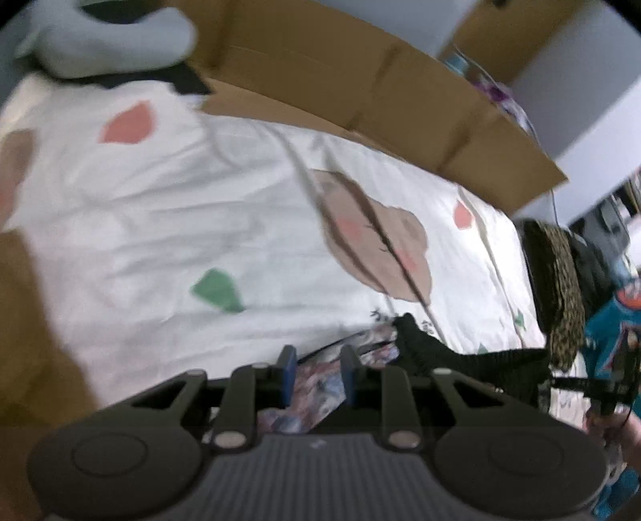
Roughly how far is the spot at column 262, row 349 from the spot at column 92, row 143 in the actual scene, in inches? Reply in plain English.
A straight line from the spot at column 262, row 349 to the spot at column 92, row 143 would be 13.3 in long.
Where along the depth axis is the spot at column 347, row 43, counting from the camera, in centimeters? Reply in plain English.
From the viewpoint of this photo, the spot at column 347, row 43 is 35.3 cm away.
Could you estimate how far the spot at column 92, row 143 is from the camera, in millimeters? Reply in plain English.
The camera sees the spot at column 92, row 143 at a depth of 275 mm.
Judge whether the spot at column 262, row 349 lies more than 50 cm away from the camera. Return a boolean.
false
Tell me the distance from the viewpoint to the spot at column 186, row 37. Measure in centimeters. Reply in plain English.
The spot at column 186, row 37 sits 31.9 cm from the camera.
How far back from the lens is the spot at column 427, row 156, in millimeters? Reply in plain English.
The spot at column 427, row 156 has a depth from the camera of 519 mm.
